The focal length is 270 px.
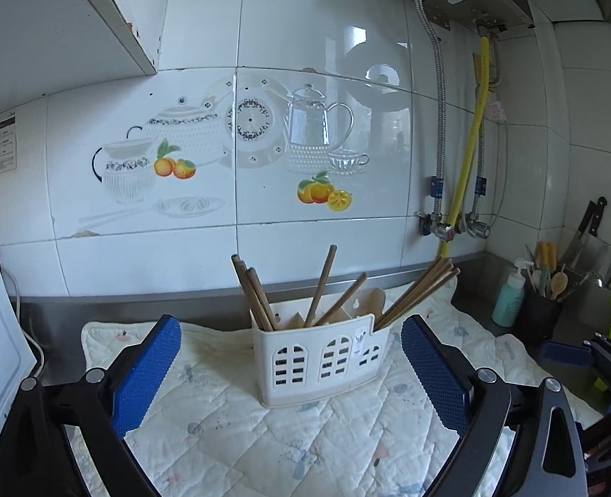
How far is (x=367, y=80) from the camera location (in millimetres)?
412

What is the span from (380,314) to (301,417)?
0.189 meters

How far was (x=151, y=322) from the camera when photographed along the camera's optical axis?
0.395 metres

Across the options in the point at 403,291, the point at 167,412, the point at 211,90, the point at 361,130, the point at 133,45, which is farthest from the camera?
the point at 403,291

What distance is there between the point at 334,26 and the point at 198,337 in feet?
1.915

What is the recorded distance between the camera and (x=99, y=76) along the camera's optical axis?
0.247 m

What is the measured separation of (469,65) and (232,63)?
21.86 inches

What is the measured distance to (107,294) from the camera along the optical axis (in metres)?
0.380

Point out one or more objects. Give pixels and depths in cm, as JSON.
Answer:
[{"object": "quilted mat", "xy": [289, 432], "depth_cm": 30.0}, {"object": "white slotted utensil caddy", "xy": [324, 357], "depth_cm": 33.3}, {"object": "teal bottle", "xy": [509, 299], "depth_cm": 49.9}]

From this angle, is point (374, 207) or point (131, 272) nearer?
point (131, 272)

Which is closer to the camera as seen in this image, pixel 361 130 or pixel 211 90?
pixel 211 90

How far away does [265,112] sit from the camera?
380 mm

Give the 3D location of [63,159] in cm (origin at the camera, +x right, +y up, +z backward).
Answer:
(-37.7, 13.7, -28.7)

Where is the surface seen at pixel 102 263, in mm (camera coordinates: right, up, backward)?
(-334, -28, -363)

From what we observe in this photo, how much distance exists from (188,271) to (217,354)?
0.496ft

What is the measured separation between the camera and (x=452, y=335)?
495 millimetres

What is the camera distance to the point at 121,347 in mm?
371

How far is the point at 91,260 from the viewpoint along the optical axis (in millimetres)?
355
